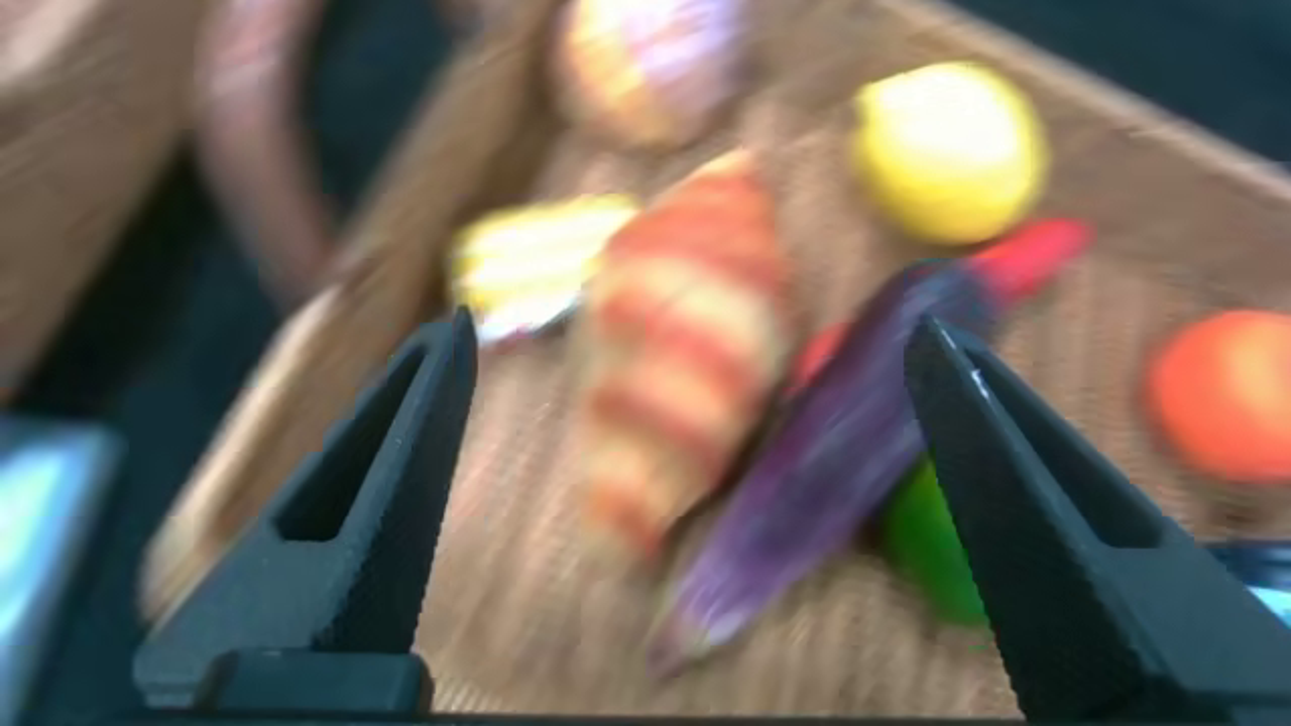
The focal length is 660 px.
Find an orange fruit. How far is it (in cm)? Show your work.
Position in the image: (1225, 394)
Edges: (1216, 315), (1216, 474)
Apparent size = 474 - 315 = 159 px
True size: about 6.8 cm
Distance = focal length * true size / apparent size = 660 * 6.8 / 159 = 28.2 cm
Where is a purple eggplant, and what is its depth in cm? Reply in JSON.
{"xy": [828, 474], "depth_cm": 20.8}
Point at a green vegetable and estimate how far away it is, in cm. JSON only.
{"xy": [930, 545], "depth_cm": 21.8}
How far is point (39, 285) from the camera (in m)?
0.207
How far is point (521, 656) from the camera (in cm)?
21.9
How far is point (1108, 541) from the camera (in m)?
0.087
